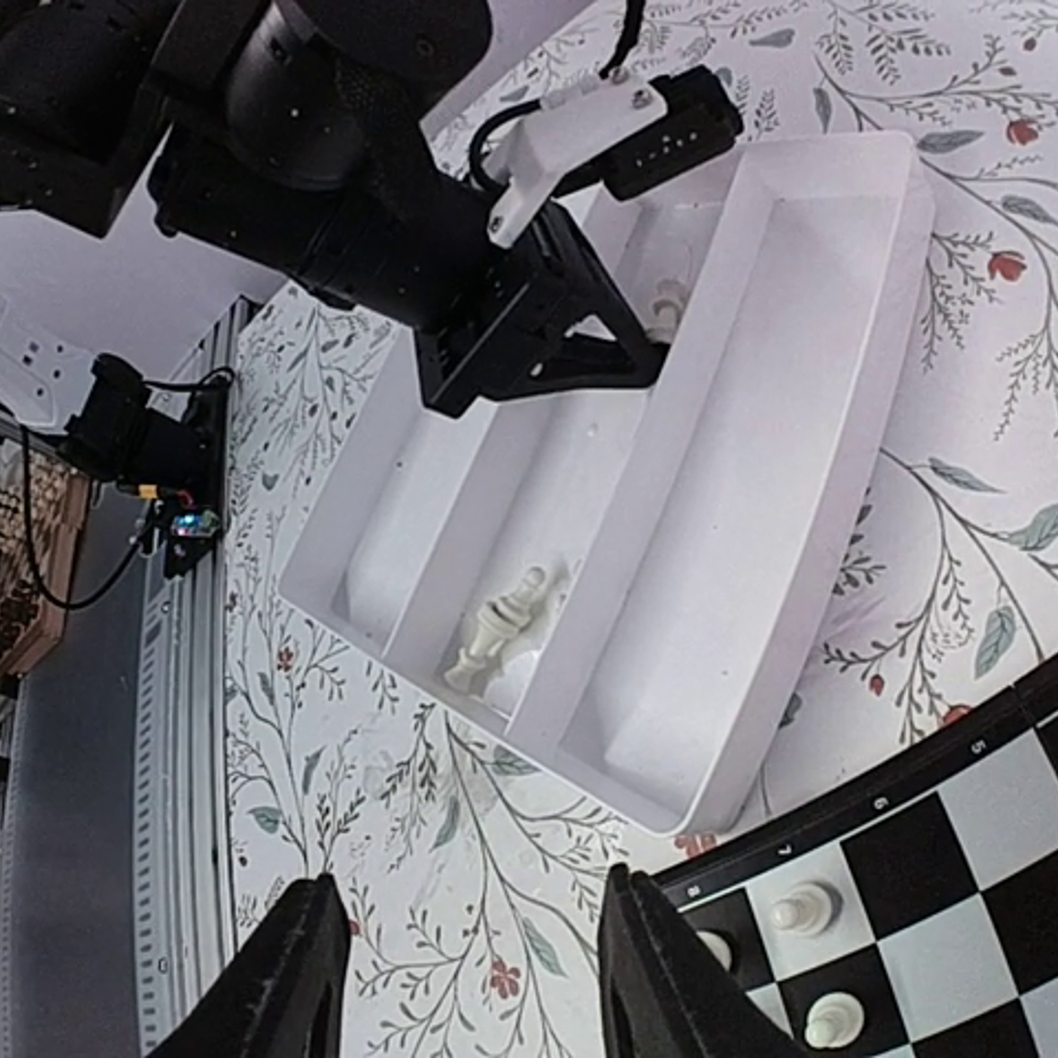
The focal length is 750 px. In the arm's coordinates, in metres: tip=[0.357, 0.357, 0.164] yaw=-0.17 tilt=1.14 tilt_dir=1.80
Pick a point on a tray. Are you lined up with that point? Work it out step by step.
Tray: at (741, 441)
Spot straight below the gripper: (782, 895)
Error right in the picture: about 0.012 m (as if seen from straight overhead; perspective puts the point's pixel left of the landing spot)
Error up in the picture: about 0.162 m
Picture right, in the arm's axes = (cos(yaw), sin(yaw)) = (cos(-0.17), sin(-0.17)) = (0.986, -0.169)
Picture up, in the arm's axes = (-sin(yaw), cos(yaw)) = (0.169, 0.986)
Move = error right * picture right + error up * picture up = 0.012 * (0.986, -0.169) + 0.162 * (0.169, 0.986) = (0.039, 0.158) m
New position = tip + move = (0.357, 0.357) + (0.039, 0.158) = (0.396, 0.515) m
Length of the move = sqrt(0.039^2 + 0.158^2) = 0.163 m
Lined up (within 0.02 m)? 0.163 >= 0.02, so no
